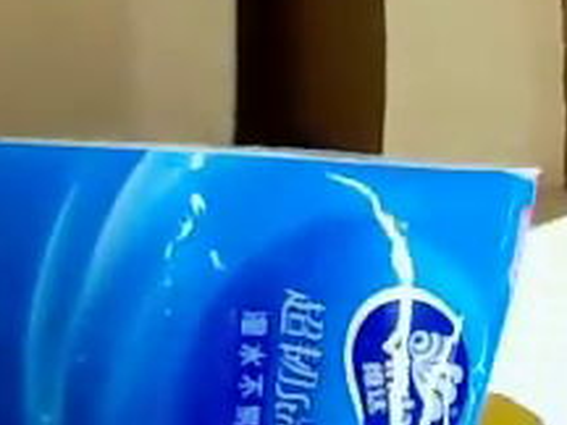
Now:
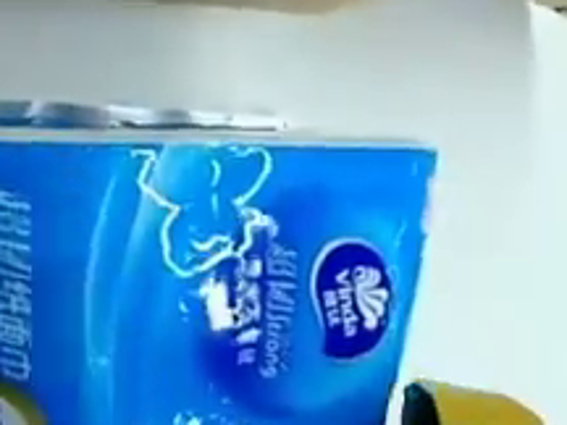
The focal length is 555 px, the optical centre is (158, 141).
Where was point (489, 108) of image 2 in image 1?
hidden
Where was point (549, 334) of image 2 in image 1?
out of view
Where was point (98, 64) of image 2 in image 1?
hidden
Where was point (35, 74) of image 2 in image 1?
hidden
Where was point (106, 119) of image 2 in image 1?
hidden
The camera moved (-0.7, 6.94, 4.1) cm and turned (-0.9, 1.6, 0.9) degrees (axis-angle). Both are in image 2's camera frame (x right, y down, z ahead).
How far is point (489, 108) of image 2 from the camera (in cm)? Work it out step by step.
In image 1: hidden, so can't triangulate
Depth ~ 24.3 cm
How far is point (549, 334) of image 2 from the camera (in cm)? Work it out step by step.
In image 1: out of view, so can't triangulate
Depth ~ 25.6 cm
